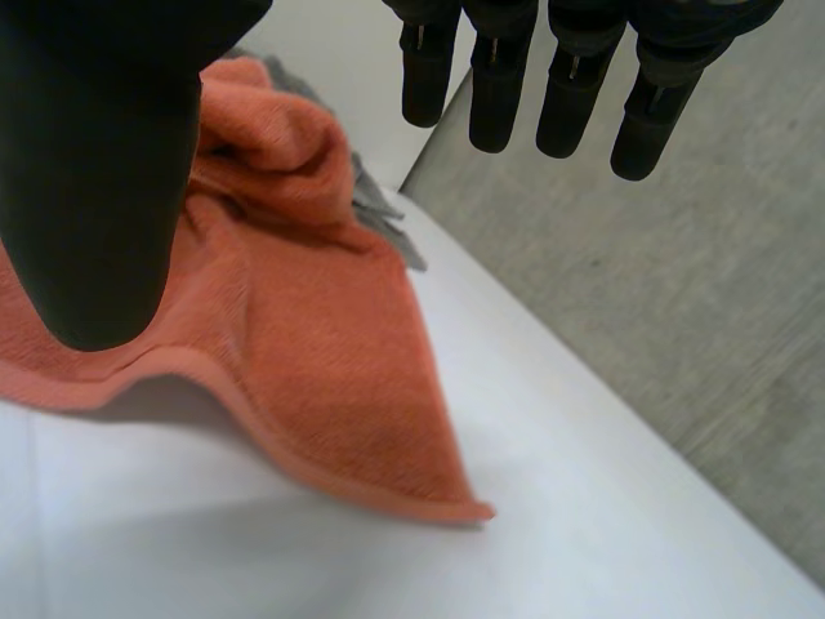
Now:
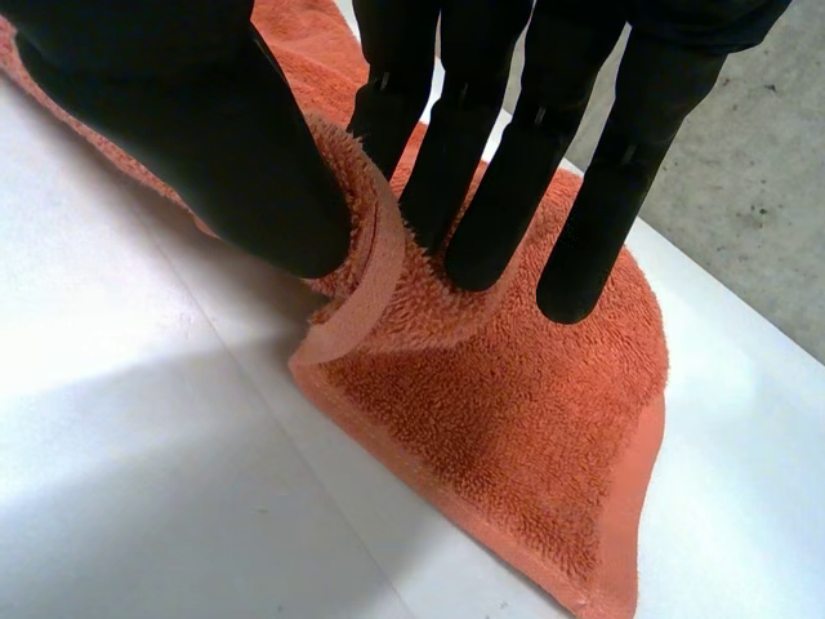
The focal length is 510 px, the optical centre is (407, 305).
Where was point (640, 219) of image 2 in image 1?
[796, 570]
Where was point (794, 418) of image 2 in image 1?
out of view
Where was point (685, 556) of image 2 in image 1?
out of view
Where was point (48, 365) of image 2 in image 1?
out of view
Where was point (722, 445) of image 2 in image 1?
out of view
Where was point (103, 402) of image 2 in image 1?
out of view
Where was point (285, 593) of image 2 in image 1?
out of view
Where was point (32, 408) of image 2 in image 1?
out of view
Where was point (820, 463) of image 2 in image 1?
out of view
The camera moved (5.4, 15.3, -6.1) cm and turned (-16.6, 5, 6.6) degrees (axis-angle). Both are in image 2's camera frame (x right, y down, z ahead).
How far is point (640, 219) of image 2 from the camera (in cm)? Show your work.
Same point in image 1: (796, 570)
Lens distortion: small
With the camera's turn undone = (796, 570) rotated by (16.6, -5, -6.6) degrees = (717, 357)
Shift in y = 357 - 219 = 138 px
Pixels from centre = 357 - 305 = 52 px
Depth = (focal length * move down - pixels from centre * move ahead) / shift = (510 * 15.3 - 52 * (-6.1)) / 138 = (7803 - (-317.2)) / 138 = 8120.2 / 138 = 58.8 cm
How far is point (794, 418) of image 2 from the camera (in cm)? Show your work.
Same point in image 1: out of view, so can't triangulate
Estimated depth: about 34.4 cm
